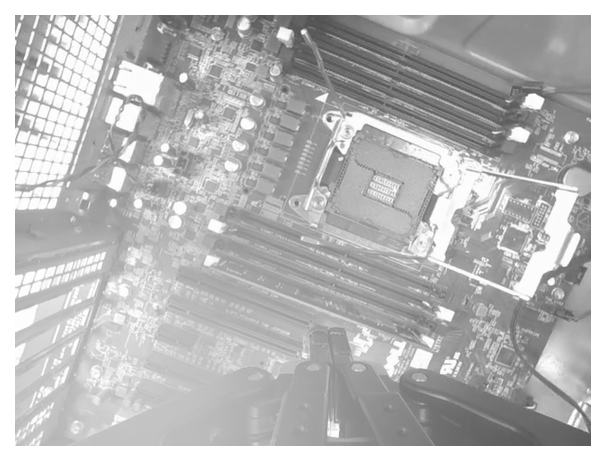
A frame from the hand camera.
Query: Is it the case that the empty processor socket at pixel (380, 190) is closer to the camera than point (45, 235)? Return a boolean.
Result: false
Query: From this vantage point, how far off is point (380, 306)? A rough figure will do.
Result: 22 cm
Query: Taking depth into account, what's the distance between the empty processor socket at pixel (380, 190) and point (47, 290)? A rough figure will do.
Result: 19 cm
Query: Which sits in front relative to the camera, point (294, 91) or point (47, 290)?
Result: point (47, 290)
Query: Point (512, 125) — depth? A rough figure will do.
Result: 21 cm
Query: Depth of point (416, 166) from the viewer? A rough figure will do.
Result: 22 cm
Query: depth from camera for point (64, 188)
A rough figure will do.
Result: 18 cm
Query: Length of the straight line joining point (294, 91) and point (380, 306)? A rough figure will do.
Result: 14 cm
